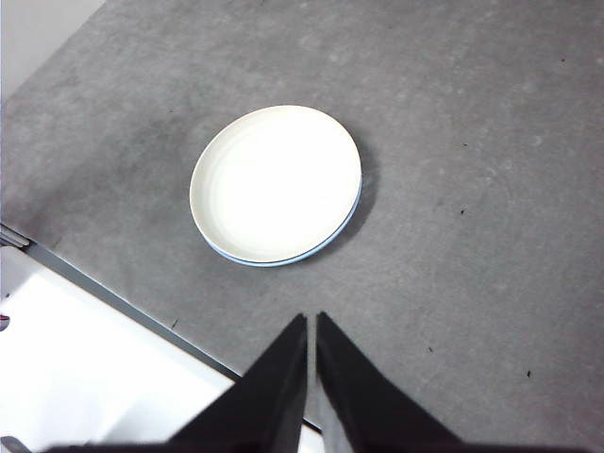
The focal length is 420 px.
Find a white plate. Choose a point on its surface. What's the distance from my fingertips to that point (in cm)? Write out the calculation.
Where the fingertips would meet: pixel (312, 327), depth ≈ 12.3 cm
White plate: pixel (276, 191), depth ≈ 50.2 cm
Forward = object depth - fingertip depth = 50.2 - 12.3 = 37.9 cm
Right of the fingertips ≈ -4.1 cm
Down from the fingertips ≈ -7.0 cm
Straight-line distance = √(forward² + right² + down²) = √(37.9² + (-4.1)² + (-7.0)²) = 38.8 cm
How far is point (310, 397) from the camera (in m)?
0.39
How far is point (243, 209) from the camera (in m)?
0.50
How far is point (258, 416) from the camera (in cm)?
7.3
